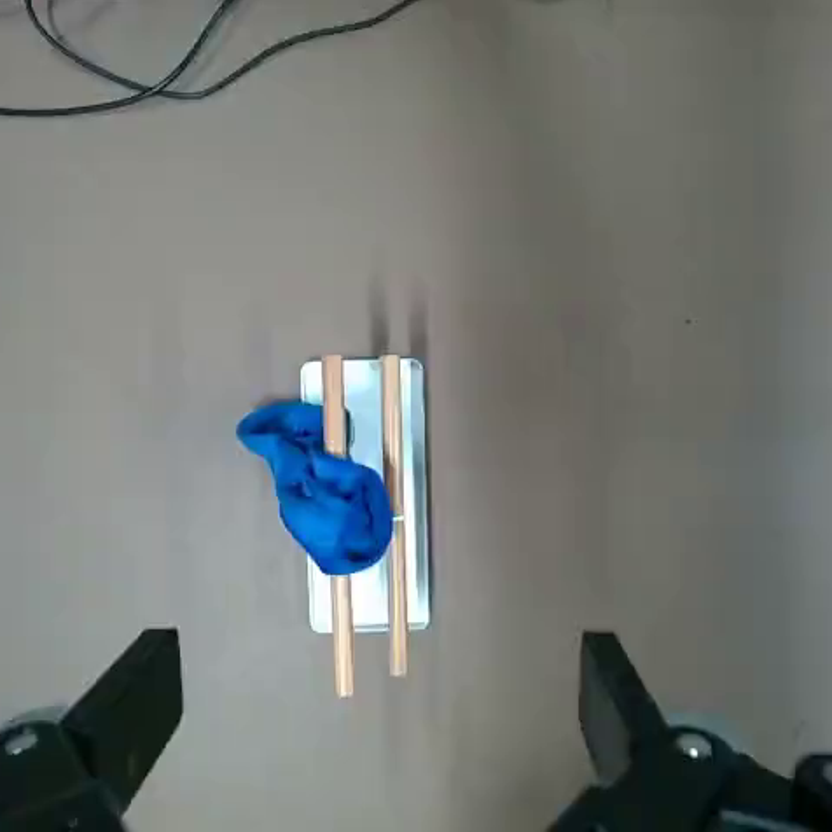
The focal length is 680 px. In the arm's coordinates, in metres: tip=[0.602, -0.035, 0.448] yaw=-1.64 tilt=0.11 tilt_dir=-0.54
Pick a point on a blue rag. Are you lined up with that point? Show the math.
Blue rag: pixel (322, 486)
Spot straight below the gripper: (393, 478)
Error right in the picture ≈ -0.047 m
Error up in the picture ≈ -0.001 m
Picture right, in the arm's axes = (cos(yaw), sin(yaw)) = (cos(-1.64), sin(-1.64)) = (-0.069, -0.998)
Picture up, in the arm's axes = (-sin(yaw), cos(yaw)) = (0.998, -0.069)
Move = error right × picture right + error up × picture up = -0.047 × (-0.069, -0.998) + (-0.001) × (0.998, -0.069) = (0.002, 0.047) m
Goal = tip + move = (0.602, -0.035) + (0.002, 0.047) = (0.604, 0.012) m
Length of the move = √(0.002² + 0.047²) = 0.047 m
Lined up (within 0.02 m)? 0.047 ≥ 0.02, so no
